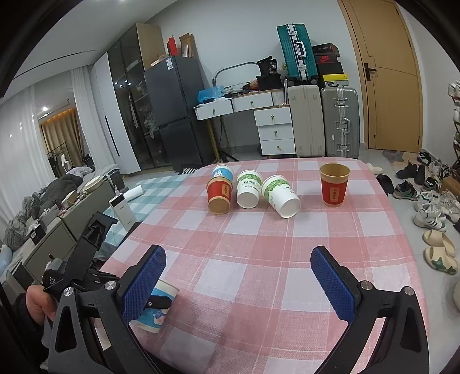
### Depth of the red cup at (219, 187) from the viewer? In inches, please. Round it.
18 inches

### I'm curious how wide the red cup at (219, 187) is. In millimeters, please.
60 millimeters

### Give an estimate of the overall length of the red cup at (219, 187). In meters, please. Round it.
0.10 meters

